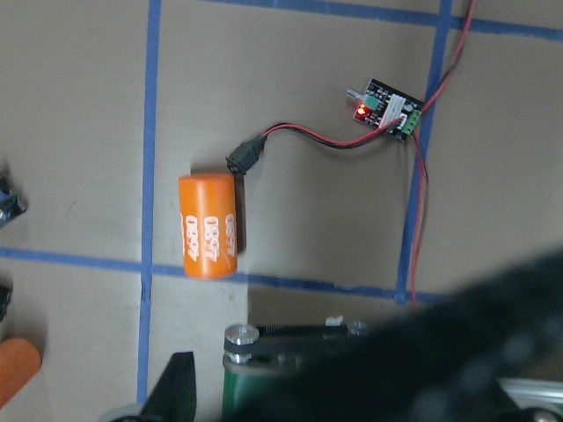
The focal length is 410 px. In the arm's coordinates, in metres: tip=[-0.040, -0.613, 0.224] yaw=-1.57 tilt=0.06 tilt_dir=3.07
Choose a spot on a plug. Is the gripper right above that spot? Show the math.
Plug: at (244, 156)
Going straight down, the gripper lands at: (300, 235)
Gap right in the picture ≈ -0.046 m
Gap up in the picture ≈ 0.074 m
Picture right, in the arm's axes = (cos(yaw), sin(yaw)) = (cos(-1.57), sin(-1.57)) = (0.001, -1.000)
Picture up, in the arm's axes = (-sin(yaw), cos(yaw)) = (1.000, 0.001)
Move = gap right × picture right + gap up × picture up = -0.046 × (0.001, -1.000) + 0.074 × (1.000, 0.001) = (0.074, 0.046) m
Goal = tip + move = (-0.040, -0.613) + (0.074, 0.046) = (0.034, -0.567) m
Length of the move = √(0.074² + 0.046²) = 0.087 m
Lined up (within 0.02 m)? 0.087 ≥ 0.02, so no
